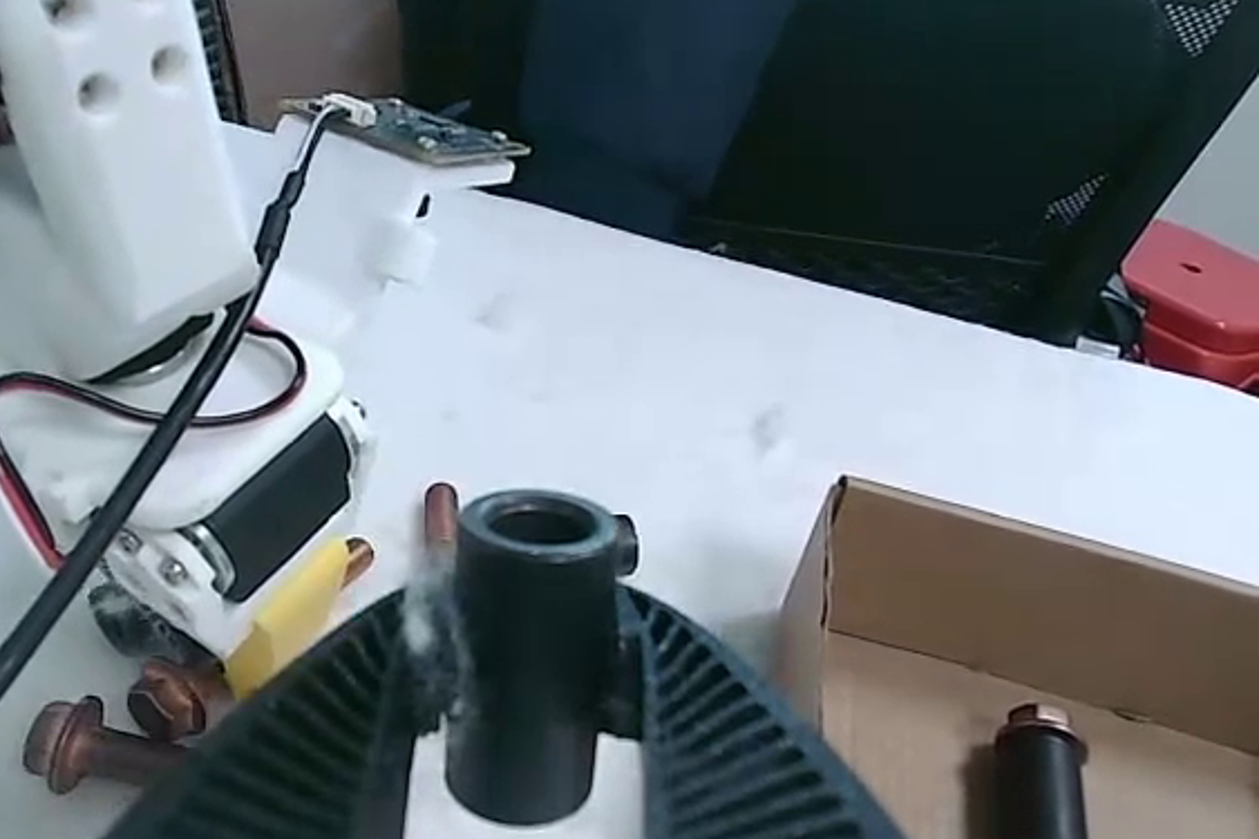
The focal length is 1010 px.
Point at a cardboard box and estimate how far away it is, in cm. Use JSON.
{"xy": [933, 616], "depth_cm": 27.9}
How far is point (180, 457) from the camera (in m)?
0.170
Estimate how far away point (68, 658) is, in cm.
24.5
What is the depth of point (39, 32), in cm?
12.2
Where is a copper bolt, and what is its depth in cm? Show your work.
Pixel: (68, 746)
Endpoints: (99, 700), (107, 777)
Apparent size = sqrt((107 - 99)**2 + (777 - 700)**2) = 77 px
Actual size ~ 1.7 cm
Distance from the camera = focal length * actual size / apparent size = 1010 * 1.7 / 77 = 22.3 cm
